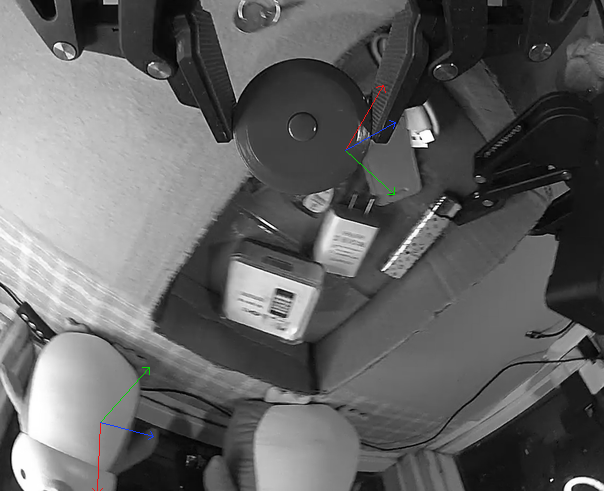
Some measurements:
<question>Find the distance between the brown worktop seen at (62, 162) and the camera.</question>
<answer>about 21.0 centimeters</answer>
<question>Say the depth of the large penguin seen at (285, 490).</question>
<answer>about 29.2 centimeters</answer>
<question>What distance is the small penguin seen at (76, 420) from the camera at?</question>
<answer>about 22.6 centimeters</answer>
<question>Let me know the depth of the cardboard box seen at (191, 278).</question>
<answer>about 26.7 centimeters</answer>
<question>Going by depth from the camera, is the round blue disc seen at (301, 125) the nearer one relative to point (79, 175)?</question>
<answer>yes</answer>
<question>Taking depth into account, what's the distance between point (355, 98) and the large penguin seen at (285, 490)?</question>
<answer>about 37.3 centimeters</answer>
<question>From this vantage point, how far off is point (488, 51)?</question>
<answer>about 6.6 centimeters</answer>
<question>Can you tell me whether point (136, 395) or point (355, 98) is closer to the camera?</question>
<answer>point (355, 98)</answer>
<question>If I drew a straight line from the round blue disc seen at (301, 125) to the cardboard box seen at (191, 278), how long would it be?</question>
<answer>about 19.7 centimeters</answer>
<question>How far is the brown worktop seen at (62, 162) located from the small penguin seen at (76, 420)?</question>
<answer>about 23.3 centimeters</answer>
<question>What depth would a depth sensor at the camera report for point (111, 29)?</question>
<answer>about 5.9 centimeters</answer>
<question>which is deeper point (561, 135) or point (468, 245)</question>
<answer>point (468, 245)</answer>
